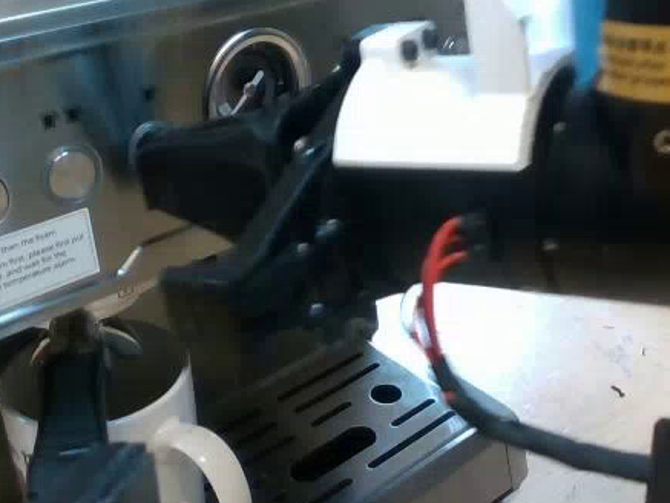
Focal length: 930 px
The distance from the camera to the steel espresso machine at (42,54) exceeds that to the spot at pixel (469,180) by 5 centimeters.
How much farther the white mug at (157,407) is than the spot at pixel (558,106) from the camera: 17 centimeters.
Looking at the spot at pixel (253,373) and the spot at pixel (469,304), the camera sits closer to the spot at pixel (253,373).
